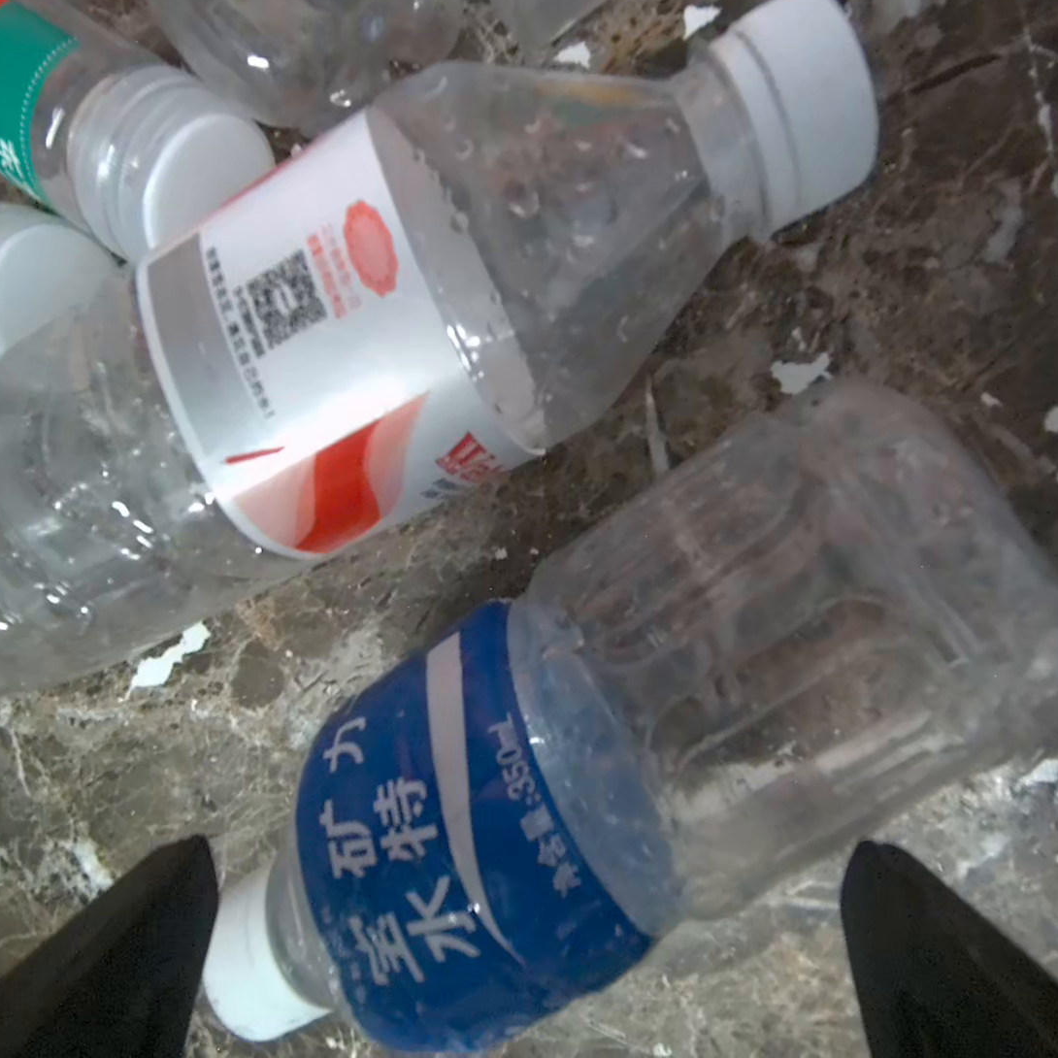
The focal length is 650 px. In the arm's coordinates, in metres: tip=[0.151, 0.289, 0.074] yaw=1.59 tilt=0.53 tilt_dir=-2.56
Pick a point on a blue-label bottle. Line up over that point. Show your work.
Blue-label bottle: pixel (487, 803)
Going straight down, the gripper lands at: (519, 866)
Error right in the image ≈ -0.006 m
Error up in the image ≈ 0.007 m
Image right, in the arm's axes = (cos(yaw), sin(yaw)) = (cos(1.59), sin(1.59)) = (-0.019, 1.000)
Image up, in the arm's axes = (-sin(yaw), cos(yaw)) = (-1.000, -0.019)
Move = error right * image right + error up * image up = -0.006 * (-0.019, 1.000) + 0.007 * (-1.000, -0.019) = (-0.007, -0.006) m
Target = tip + move = (0.151, 0.289) + (-0.007, -0.006) = (0.144, 0.283) m
Distance to move = sqrt((-0.007)^2 + (-0.006)^2) = 0.009 m
Lined up before moving (within 0.02 m)? 0.009 < 0.02, so yes
